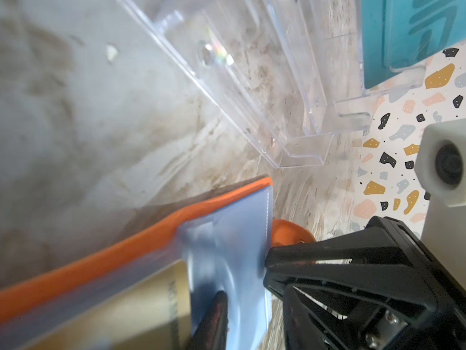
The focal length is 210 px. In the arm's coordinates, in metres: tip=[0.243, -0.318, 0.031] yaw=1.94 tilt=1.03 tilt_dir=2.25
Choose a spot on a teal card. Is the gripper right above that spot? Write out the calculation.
Teal card: at (411, 29)
Spot straight below the gripper: (217, 288)
Error right in the picture: about 0.061 m
Error up in the picture: about 0.117 m
Picture right, in the arm's axes = (cos(yaw), sin(yaw)) = (cos(1.94), sin(1.94)) = (-0.361, 0.933)
Picture up, in the arm's axes = (-sin(yaw), cos(yaw)) = (-0.933, -0.361)
Move = error right * picture right + error up * picture up = 0.061 * (-0.361, 0.933) + 0.117 * (-0.933, -0.361) = (-0.131, 0.015) m
Goal = tip + move = (0.243, -0.318) + (-0.131, 0.015) = (0.112, -0.303) m
Distance to move = sqrt((-0.131)^2 + 0.015^2) = 0.132 m
Lined up (within 0.02 m)? 0.132 >= 0.02, so no
